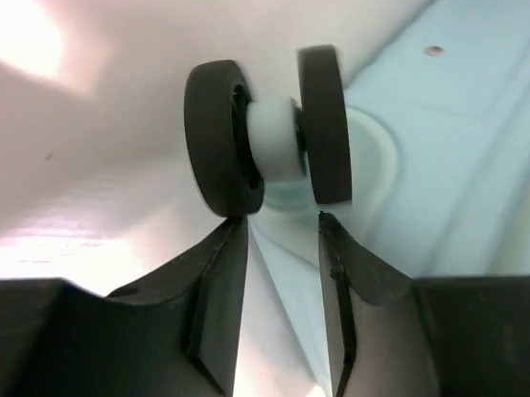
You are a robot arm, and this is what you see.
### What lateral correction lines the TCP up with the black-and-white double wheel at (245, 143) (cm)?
Left by 1.1 centimeters.

